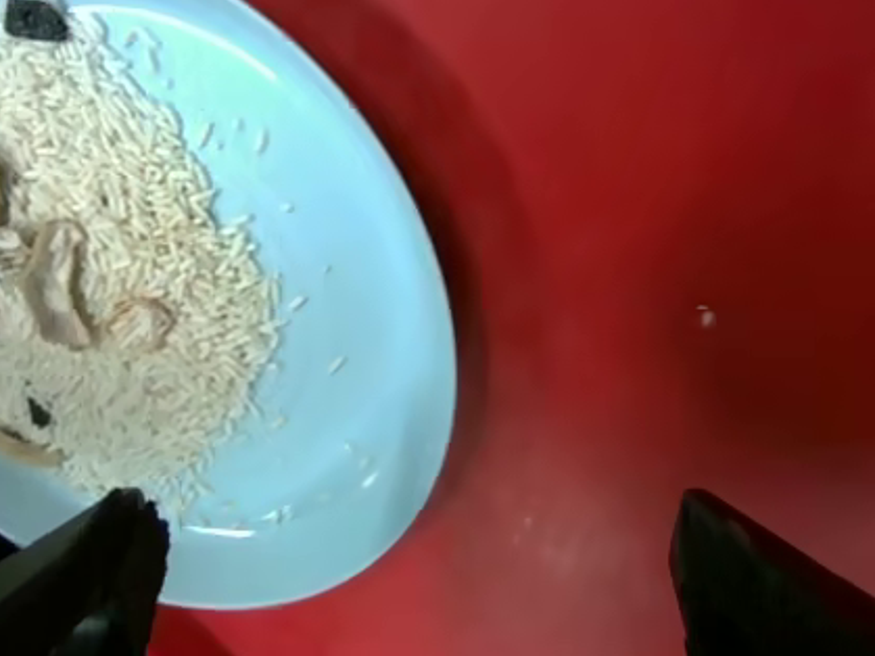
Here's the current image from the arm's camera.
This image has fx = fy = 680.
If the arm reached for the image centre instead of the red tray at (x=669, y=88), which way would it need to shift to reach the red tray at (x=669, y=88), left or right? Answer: right
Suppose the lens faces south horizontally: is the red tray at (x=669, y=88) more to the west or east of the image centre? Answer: west
